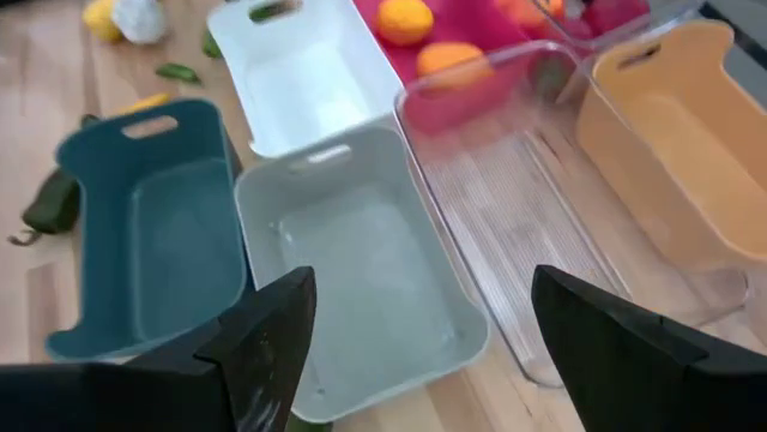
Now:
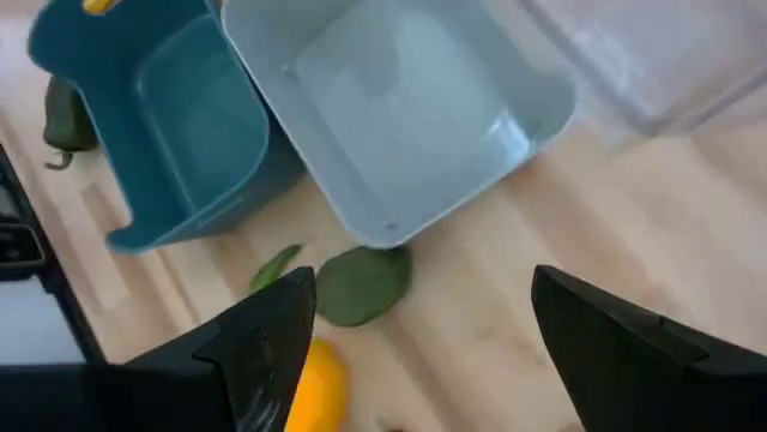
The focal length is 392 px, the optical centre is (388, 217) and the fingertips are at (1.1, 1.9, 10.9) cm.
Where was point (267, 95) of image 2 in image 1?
[249, 247]
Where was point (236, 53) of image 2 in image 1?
[236, 210]
